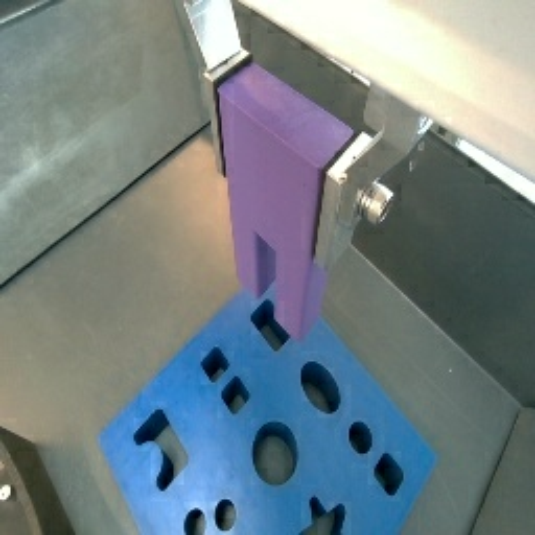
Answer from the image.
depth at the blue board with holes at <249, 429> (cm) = 31.3
